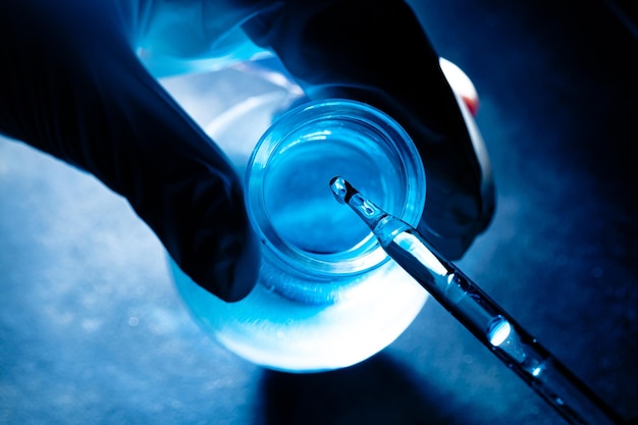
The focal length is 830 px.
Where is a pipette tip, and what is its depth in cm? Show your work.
Pixel: (356, 201)
Opposite edges: (330, 180), (378, 220)
Apparent size = sqrt((378 - 330)^2 + (220 - 180)^2) = 62 px
Real size ≈ 1.1 cm
Depth = focal length * real size / apparent size = 830 * 1.1 / 62 = 14.7 cm
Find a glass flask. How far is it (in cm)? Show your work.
Pixel: (305, 221)
Opposite edges: (274, 59), (335, 368)
Apparent size = sqrt((335 - 274)^2 + (368 - 59)^2) = 315 px
Real size ≈ 6.3 cm
Depth = focal length * real size / apparent size = 830 * 6.3 / 315 = 16.6 cm
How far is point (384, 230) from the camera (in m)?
0.144
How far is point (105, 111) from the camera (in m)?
0.171
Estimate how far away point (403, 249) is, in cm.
14.0
